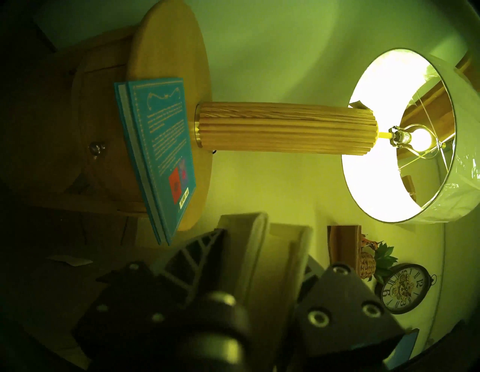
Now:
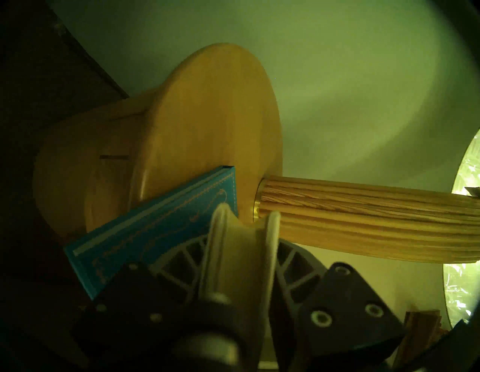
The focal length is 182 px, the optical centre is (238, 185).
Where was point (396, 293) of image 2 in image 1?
[316, 209]
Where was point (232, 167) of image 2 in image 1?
[181, 78]
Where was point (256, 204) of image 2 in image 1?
[196, 123]
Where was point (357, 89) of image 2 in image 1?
[270, 38]
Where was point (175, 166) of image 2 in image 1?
[151, 66]
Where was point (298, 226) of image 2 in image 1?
[230, 133]
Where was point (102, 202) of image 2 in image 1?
[90, 102]
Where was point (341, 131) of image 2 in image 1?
[259, 75]
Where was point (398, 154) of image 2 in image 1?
[306, 95]
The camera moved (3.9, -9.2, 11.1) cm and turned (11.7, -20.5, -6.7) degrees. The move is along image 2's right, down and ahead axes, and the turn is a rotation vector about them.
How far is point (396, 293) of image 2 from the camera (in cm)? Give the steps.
Same point in image 1: (316, 209)
Lens distortion: too large to triangulate
Estimated depth ≈ 77.3 cm
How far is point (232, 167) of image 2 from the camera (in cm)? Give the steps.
Same point in image 1: (181, 78)
Lens distortion: too large to triangulate
Estimated depth ≈ 19.5 cm
